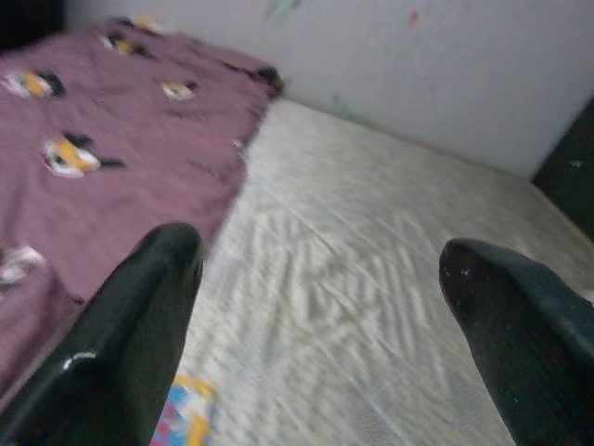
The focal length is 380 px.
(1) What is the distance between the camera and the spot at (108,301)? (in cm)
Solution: Maybe 6.4 cm.
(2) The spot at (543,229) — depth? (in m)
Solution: Looks like 1.148 m.
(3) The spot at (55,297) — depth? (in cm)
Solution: Roughly 37.2 cm from the viewpoint.
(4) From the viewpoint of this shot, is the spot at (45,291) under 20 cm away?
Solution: No
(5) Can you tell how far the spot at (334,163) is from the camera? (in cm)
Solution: That's 104.6 cm.
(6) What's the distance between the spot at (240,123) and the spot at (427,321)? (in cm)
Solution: The distance is about 66.2 cm.
